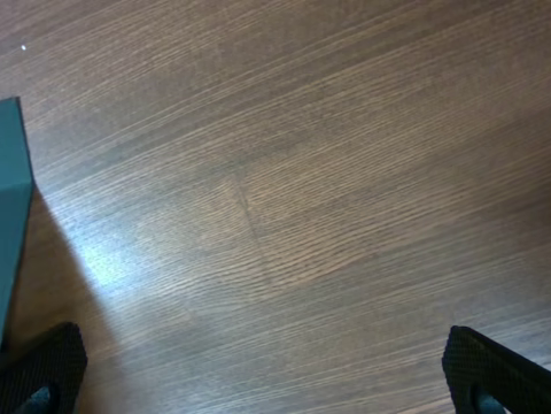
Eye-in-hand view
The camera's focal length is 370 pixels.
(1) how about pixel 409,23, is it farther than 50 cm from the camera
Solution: no
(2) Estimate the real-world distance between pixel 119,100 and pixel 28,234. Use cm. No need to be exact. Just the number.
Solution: 14
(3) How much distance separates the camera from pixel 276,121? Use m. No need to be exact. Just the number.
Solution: 0.29
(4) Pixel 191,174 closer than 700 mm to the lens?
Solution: yes
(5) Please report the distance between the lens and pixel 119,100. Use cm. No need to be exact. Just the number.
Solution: 31
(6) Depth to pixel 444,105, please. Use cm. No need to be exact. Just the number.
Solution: 28
